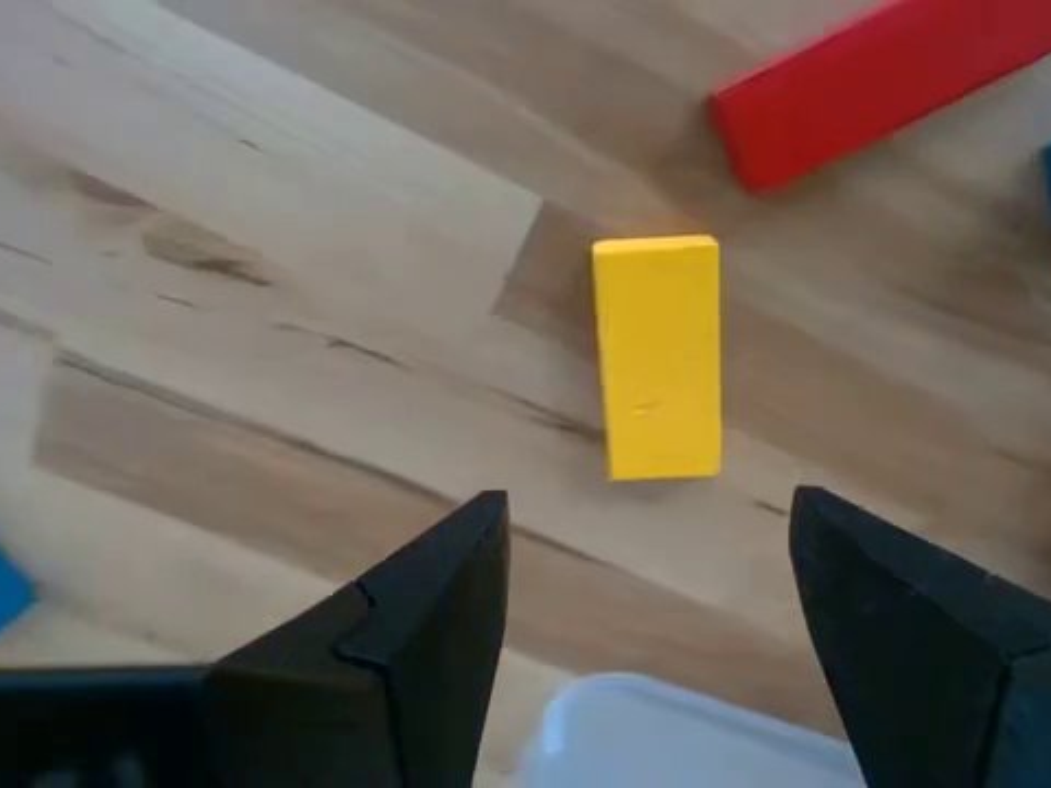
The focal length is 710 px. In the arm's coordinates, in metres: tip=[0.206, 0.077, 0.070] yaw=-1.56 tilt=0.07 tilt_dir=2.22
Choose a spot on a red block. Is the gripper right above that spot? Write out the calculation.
Red block: at (925, 51)
Spot straight below the gripper: (647, 359)
Gap right in the image: about 0.057 m
Gap up in the image: about 0.069 m
Image right, in the arm's axes = (cos(yaw), sin(yaw)) = (cos(-1.56), sin(-1.56)) = (0.011, -1.000)
Image up, in the arm's axes = (-sin(yaw), cos(yaw)) = (1.000, 0.011)
Move = gap right * image right + gap up * image up = 0.057 * (0.011, -1.000) + 0.069 * (1.000, 0.011) = (0.070, -0.056) m
Target = tip + move = (0.206, 0.077) + (0.070, -0.056) = (0.276, 0.021) m
Length of the move = sqrt(0.070^2 + (-0.056)^2) = 0.090 m
Lined up (within 0.02 m)? 0.090 >= 0.02, so no
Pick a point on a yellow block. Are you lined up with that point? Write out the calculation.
Yellow block: at (653, 272)
Spot straight below the gripper: (647, 359)
Gap right in the image: about 0.000 m
Gap up in the image: about 0.022 m
Image right, in the arm's axes = (cos(yaw), sin(yaw)) = (cos(-1.56), sin(-1.56)) = (0.011, -1.000)
Image up, in the arm's axes = (-sin(yaw), cos(yaw)) = (1.000, 0.011)
Move = gap right * image right + gap up * image up = 0.000 * (0.011, -1.000) + 0.022 * (1.000, 0.011) = (0.022, 0.000) m
Target = tip + move = (0.206, 0.077) + (0.022, 0.000) = (0.228, 0.077) m
Length of the move = sqrt(0.022^2 + 0.000^2) = 0.022 m
Lined up (within 0.02 m)? 0.022 >= 0.02, so no
